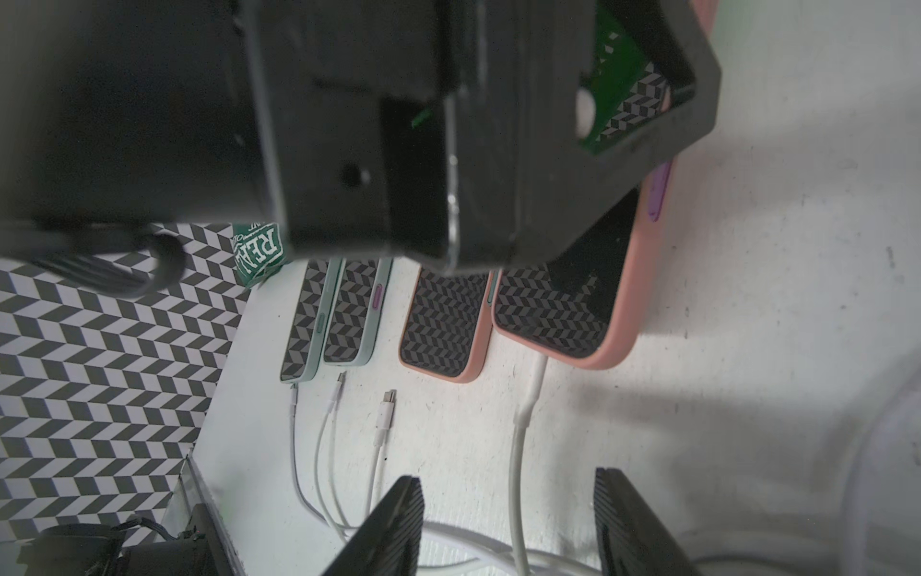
Question: Compute the distance along the gripper's forward axis from the finger tips to the phone near column 449, row 317.
1. 450 millimetres
2. 98 millimetres
3. 210 millimetres
Answer: 2

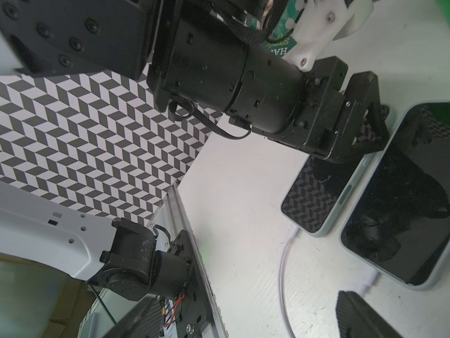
Question: Compute the distance along the gripper's forward axis from the finger tips to the phone near column 446, row 149.
1. 219 millimetres
2. 46 millimetres
3. 100 millimetres
Answer: 3

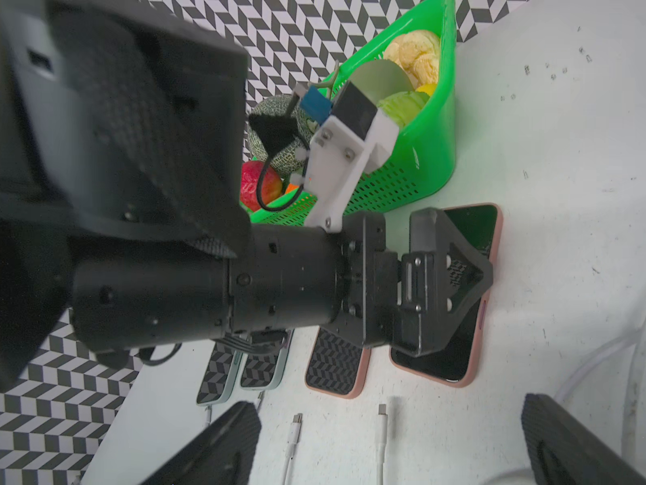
Question: Compute the distance along the gripper's forward axis from the finger tips to the phone near column 335, row 374.
1. 110 millimetres
2. 69 millimetres
3. 43 millimetres
Answer: 1

